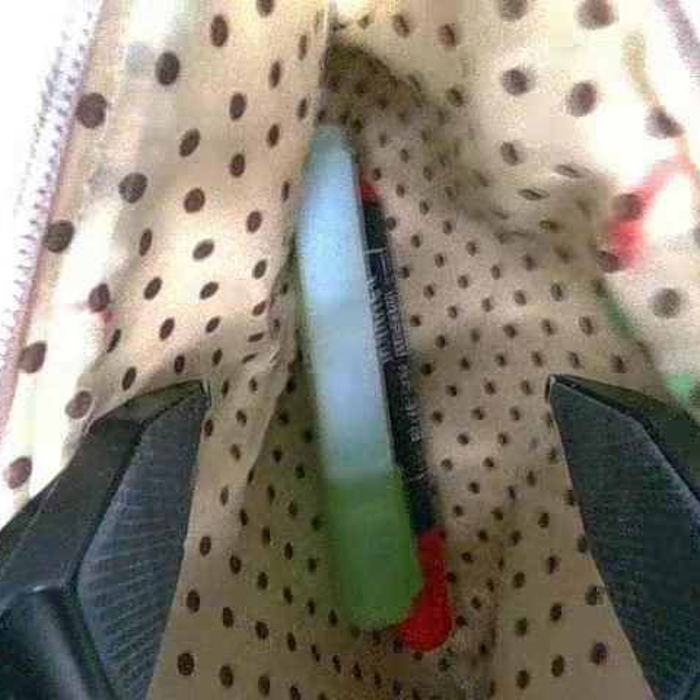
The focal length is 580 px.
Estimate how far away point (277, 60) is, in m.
0.094
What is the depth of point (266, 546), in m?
0.136
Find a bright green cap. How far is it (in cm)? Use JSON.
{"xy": [350, 439], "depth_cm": 13.9}
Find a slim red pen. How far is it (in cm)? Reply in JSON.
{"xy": [400, 451], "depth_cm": 15.2}
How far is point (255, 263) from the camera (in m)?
0.112
